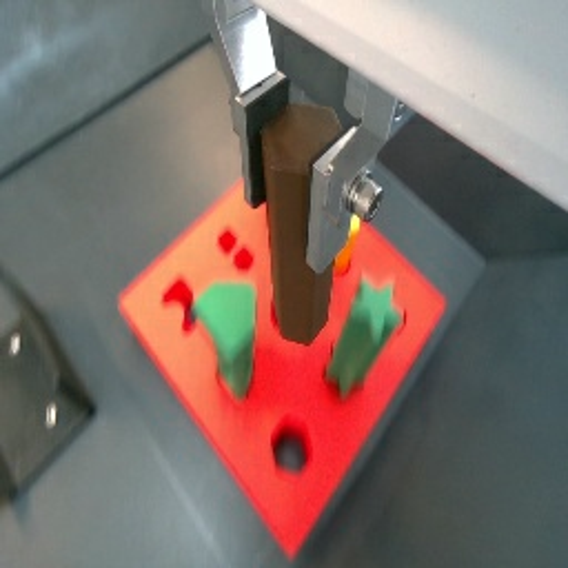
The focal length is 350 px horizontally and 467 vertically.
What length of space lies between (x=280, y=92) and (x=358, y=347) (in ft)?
0.503

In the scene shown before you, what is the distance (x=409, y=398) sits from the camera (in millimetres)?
349

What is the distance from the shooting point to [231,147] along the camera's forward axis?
18.78 inches

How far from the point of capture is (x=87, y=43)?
47.5 cm

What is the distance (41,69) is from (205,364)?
0.389 m

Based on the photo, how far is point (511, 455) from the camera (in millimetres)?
254

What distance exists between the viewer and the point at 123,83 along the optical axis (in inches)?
19.80

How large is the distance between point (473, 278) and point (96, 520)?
442 millimetres

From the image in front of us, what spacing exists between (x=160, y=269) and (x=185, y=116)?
228mm

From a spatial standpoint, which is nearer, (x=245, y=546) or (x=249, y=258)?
(x=245, y=546)

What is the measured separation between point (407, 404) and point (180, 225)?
0.299 metres

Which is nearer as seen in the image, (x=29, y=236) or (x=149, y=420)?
(x=149, y=420)

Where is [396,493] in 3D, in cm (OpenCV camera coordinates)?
(9.9, 13.1, 28.6)

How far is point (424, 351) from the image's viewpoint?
0.375 metres

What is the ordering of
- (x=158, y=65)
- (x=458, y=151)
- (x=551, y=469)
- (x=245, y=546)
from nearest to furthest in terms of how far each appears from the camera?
(x=551, y=469), (x=245, y=546), (x=458, y=151), (x=158, y=65)

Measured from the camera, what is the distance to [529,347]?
1.002 ft

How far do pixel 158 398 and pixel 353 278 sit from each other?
8.52 inches

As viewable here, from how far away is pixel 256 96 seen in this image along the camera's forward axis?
0.131 meters

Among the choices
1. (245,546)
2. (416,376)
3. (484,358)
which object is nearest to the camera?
(245,546)

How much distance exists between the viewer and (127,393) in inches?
13.65

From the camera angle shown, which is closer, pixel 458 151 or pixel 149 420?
pixel 149 420

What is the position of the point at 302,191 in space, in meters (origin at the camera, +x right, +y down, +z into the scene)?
(0.009, -0.025, 0.128)

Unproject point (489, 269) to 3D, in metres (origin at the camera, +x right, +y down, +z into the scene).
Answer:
(0.253, -0.013, 0.411)
